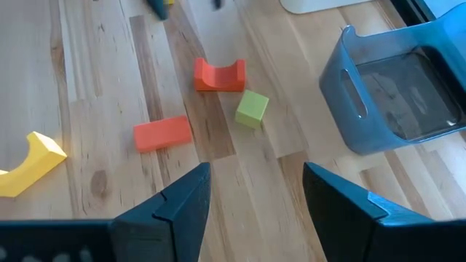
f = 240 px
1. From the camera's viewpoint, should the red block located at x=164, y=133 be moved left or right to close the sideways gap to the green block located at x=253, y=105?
Right
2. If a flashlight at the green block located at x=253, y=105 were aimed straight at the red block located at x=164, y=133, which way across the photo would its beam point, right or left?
Left
